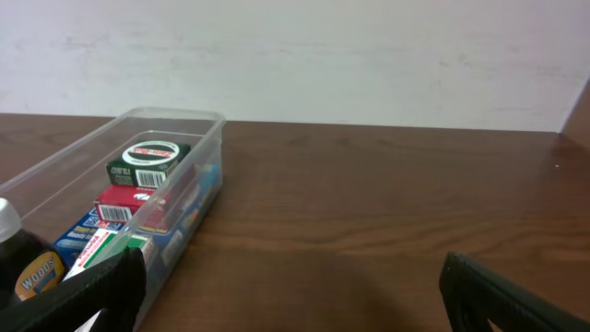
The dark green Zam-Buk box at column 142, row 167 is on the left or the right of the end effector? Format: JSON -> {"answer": "left"}
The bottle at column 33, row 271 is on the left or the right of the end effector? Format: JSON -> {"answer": "left"}
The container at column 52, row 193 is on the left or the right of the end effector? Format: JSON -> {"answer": "left"}
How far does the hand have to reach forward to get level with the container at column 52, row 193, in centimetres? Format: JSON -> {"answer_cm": 17.0}
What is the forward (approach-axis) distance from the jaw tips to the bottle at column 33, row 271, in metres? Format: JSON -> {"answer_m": 0.090}
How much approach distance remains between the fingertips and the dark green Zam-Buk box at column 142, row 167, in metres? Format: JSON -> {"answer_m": 0.187}
